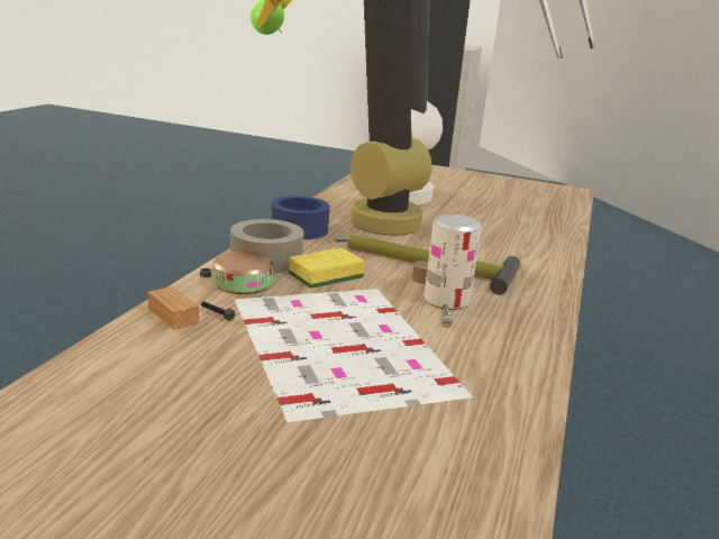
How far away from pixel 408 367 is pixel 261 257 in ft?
1.007

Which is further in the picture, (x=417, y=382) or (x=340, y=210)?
(x=340, y=210)

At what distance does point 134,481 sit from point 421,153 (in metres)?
0.823

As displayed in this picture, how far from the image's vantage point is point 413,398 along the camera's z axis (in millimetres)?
757

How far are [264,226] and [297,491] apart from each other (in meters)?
0.584

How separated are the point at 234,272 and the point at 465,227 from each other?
32.0 centimetres

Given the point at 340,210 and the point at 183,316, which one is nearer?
the point at 183,316

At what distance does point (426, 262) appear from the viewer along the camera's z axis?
3.535 feet

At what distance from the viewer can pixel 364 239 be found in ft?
3.773

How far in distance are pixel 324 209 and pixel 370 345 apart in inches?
15.92

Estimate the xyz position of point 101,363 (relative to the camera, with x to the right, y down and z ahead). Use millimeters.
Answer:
(-286, 104, 774)

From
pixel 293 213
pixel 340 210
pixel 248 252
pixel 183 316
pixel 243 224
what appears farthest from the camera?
pixel 340 210

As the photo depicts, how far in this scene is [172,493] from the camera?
58.9 centimetres

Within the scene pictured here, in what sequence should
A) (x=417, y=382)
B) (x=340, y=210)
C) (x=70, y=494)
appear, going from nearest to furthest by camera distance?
(x=70, y=494) < (x=417, y=382) < (x=340, y=210)

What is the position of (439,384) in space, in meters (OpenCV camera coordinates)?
(0.091, 0.130, 0.788)

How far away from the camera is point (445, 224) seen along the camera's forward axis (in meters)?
0.940

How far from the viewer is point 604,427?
7.336 ft

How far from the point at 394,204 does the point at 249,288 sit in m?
0.389

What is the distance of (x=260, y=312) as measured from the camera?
3.023 ft

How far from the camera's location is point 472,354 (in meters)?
0.861

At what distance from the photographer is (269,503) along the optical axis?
1.927ft

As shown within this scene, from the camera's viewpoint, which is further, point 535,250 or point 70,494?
point 535,250

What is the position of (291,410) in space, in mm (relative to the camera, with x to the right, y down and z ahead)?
(-70, 145, 717)
